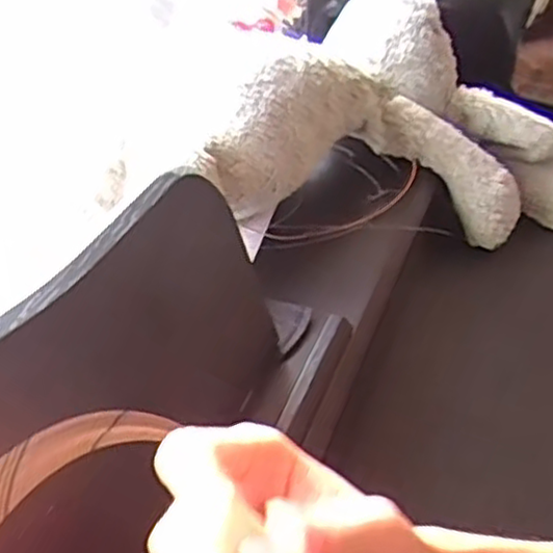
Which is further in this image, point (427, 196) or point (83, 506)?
point (427, 196)

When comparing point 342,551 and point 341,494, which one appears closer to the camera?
point 342,551

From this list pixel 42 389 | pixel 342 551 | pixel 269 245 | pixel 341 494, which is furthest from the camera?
pixel 269 245

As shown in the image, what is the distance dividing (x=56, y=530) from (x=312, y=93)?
34.7 cm

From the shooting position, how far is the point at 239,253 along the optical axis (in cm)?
40.8

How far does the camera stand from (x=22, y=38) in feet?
4.89

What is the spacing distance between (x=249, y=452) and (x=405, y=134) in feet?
1.32

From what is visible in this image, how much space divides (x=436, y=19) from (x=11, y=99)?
41.17 inches

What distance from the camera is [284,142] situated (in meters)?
0.50

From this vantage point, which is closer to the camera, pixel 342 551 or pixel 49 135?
pixel 342 551

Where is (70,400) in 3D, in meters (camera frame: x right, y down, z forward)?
(-0.104, 0.063, 0.381)

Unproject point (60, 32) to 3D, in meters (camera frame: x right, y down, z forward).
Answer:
(-0.400, -0.450, 1.448)

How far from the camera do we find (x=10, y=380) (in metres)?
0.37

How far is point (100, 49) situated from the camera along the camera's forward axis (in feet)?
4.50

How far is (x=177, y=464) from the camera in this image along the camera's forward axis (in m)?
0.22

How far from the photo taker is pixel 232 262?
40.7cm

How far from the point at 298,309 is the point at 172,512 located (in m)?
0.25

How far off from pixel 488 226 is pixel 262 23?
18.45 inches

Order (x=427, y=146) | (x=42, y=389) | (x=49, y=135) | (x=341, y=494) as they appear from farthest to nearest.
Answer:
(x=49, y=135)
(x=427, y=146)
(x=42, y=389)
(x=341, y=494)

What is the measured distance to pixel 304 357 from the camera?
1.407ft

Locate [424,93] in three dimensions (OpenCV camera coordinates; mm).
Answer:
(115, -143, 613)

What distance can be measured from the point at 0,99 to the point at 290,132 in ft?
3.60

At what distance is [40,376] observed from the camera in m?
0.38
